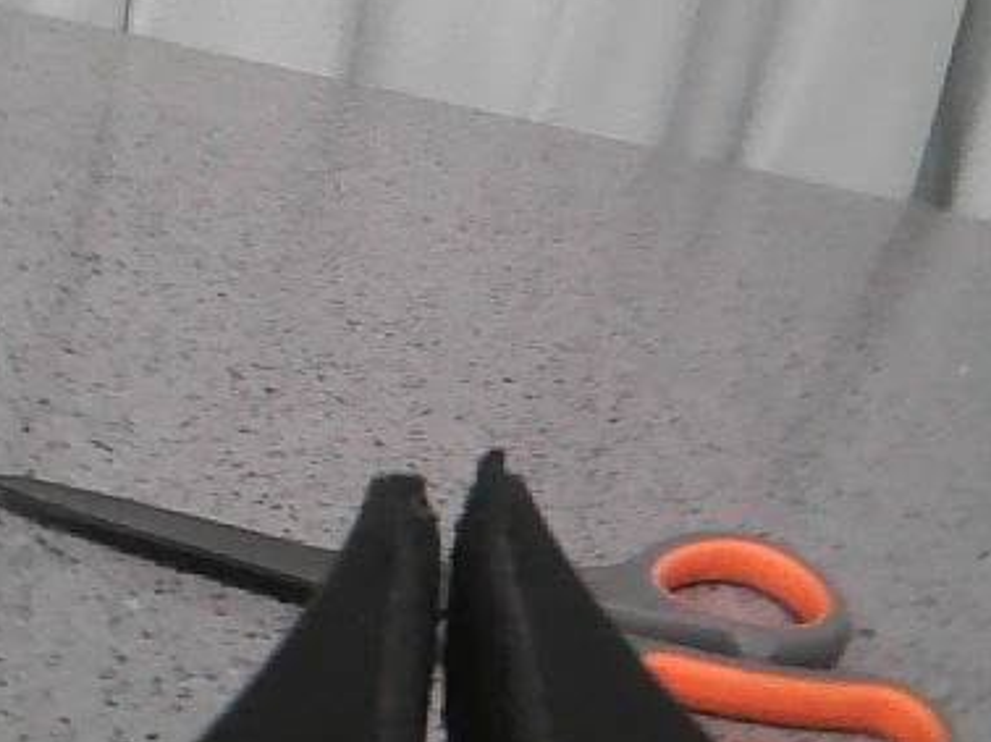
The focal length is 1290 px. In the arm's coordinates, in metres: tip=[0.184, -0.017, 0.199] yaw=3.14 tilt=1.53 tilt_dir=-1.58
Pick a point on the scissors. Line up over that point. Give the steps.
Scissors: pixel (659, 630)
Going straight down, the gripper lands: below the picture
Gap right in the picture ≈ 0.073 m
Gap up in the picture ≈ 0.116 m
Picture right, in the arm's axes = (cos(yaw), sin(yaw)) = (cos(3.14), sin(3.14)) = (-1.000, 0.002)
Picture up, in the arm's axes = (-sin(yaw), cos(yaw)) = (-0.002, -1.000)
Move = gap right × picture right + gap up × picture up = 0.073 × (-1.000, 0.002) + 0.116 × (-0.002, -1.000) = (-0.073, -0.116) m
Goal = tip + move = (0.184, -0.017) + (-0.073, -0.116) = (0.111, -0.133) m
Distance to move = √((-0.073)² + (-0.116)²) = 0.137 m
Lined up to begin with (within 0.02 m)? 0.137 ≥ 0.02, so no
